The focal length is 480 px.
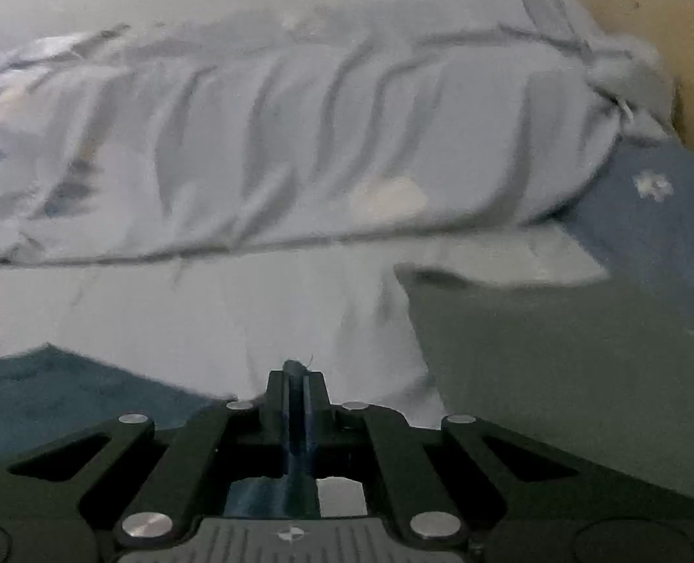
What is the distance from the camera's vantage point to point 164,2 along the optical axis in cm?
102.2

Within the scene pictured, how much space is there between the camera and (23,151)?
631 millimetres

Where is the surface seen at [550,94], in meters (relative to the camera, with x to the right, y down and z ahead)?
(0.311, -0.273, 0.651)

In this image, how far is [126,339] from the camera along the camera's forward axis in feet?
1.215

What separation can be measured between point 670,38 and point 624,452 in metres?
0.833

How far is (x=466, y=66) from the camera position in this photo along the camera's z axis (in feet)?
2.313

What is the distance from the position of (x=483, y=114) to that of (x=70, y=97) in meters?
0.659

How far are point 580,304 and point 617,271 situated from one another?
18.5 cm

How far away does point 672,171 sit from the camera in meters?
0.532

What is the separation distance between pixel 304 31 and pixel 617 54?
1.969 ft

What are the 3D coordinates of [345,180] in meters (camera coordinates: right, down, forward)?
(-0.001, -0.137, 0.658)

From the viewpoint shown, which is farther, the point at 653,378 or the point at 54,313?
the point at 54,313

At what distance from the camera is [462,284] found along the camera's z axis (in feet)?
1.352

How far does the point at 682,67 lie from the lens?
0.677 metres

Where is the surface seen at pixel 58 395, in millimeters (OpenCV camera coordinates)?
(-194, 81, 287)

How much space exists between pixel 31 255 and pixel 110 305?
6.35 inches

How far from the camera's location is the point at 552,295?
39.6 centimetres

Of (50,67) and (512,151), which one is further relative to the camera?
(50,67)

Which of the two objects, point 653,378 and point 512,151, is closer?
point 653,378

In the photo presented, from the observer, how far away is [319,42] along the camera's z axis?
0.848 meters

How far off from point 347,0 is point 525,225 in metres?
0.812

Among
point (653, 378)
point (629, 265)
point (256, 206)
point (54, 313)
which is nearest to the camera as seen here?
point (653, 378)

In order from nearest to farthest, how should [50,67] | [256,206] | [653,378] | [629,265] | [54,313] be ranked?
1. [653,378]
2. [54,313]
3. [629,265]
4. [256,206]
5. [50,67]
